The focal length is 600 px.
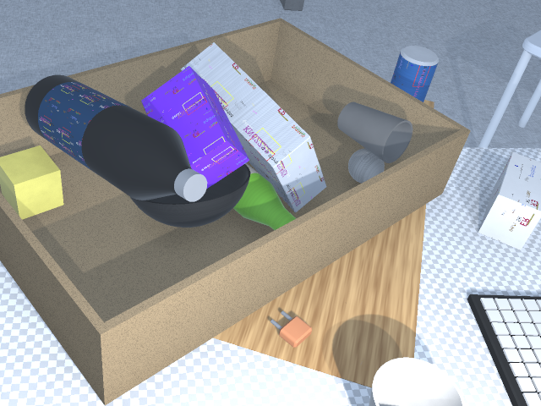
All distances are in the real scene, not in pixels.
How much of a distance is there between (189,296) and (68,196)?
12.35 inches

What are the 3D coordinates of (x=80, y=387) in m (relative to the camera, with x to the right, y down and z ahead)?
(-0.196, 0.190, 0.609)

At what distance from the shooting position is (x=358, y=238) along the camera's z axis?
812 mm

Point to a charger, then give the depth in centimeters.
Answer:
(293,330), 68.8 centimeters

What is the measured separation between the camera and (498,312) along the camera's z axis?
755 millimetres

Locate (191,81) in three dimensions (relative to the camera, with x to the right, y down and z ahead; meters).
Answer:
(-0.096, -0.147, 0.720)

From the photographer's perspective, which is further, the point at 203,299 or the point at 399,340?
the point at 399,340

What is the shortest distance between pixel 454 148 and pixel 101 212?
1.648 feet

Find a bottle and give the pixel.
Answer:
(112, 139)

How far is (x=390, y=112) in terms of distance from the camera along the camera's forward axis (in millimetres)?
950

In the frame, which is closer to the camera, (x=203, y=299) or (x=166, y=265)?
(x=203, y=299)

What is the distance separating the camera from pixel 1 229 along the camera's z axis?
2.137ft

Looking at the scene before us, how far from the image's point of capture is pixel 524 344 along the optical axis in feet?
2.372

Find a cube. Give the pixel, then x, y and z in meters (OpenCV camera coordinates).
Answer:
(30, 182), at (-0.302, -0.026, 0.739)

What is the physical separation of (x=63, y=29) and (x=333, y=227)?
209.5 centimetres

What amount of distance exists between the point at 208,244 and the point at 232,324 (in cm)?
12.9

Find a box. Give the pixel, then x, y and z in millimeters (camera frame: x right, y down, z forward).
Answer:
(198,124), at (-85, -91, 697)

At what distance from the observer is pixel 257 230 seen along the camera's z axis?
818 millimetres

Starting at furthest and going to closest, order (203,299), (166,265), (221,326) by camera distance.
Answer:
(166,265) → (221,326) → (203,299)

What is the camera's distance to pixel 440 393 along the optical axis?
0.600 m

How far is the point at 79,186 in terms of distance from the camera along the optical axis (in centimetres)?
83.0
